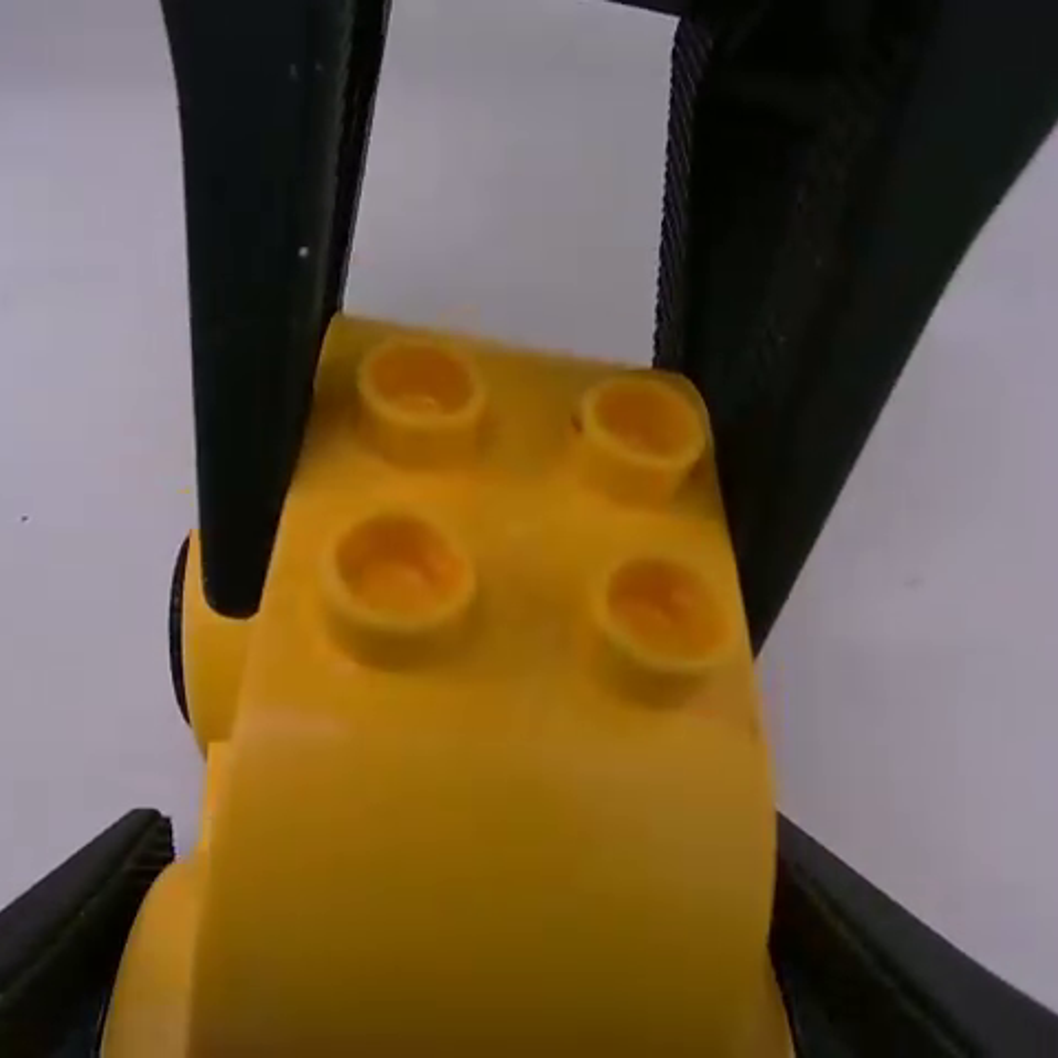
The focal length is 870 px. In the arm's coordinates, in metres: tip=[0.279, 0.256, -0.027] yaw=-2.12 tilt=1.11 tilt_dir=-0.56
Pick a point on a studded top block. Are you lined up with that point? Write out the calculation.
Studded top block: pixel (492, 664)
Where the gripper would land if it went straight down: (445, 856)
Offset right in the image ≈ 0.003 m
Offset up in the image ≈ -0.004 m
Image right, in the arm's axes = (cos(yaw), sin(yaw)) = (cos(-2.12), sin(-2.12)) = (-0.522, -0.853)
Image up, in the arm's axes = (-sin(yaw), cos(yaw)) = (0.853, -0.522)
Move = offset right * image right + offset up * image up = 0.003 * (-0.522, -0.853) + (-0.004) * (0.853, -0.522) = (-0.005, 0.000) m
New position = tip + move = (0.279, 0.256) + (-0.005, 0.000) = (0.274, 0.256) m
Length of the move = sqrt((-0.005)^2 + 0.000^2) = 0.005 m
Lined up (within 0.02 m)? 0.005 < 0.02, so yes
